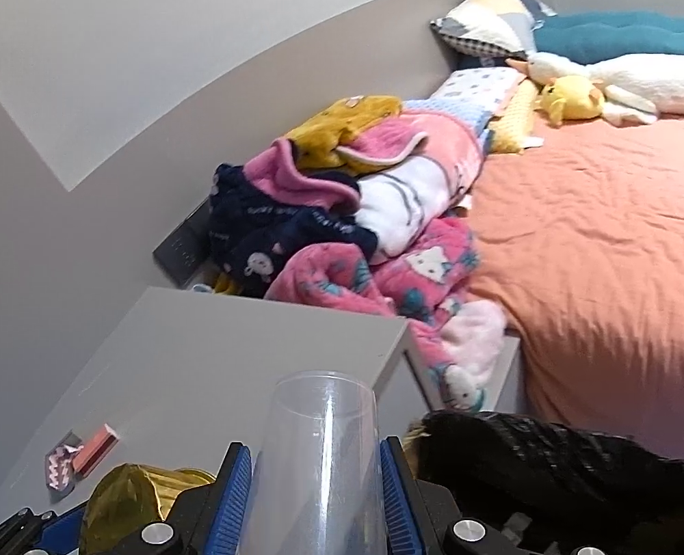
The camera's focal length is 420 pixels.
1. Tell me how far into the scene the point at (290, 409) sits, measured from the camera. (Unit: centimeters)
11.9 centimeters
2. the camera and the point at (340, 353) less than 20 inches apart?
yes
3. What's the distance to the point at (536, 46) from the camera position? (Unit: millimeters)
1338 millimeters
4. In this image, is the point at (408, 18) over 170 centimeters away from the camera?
no
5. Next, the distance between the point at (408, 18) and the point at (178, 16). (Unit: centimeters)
92.9 centimeters
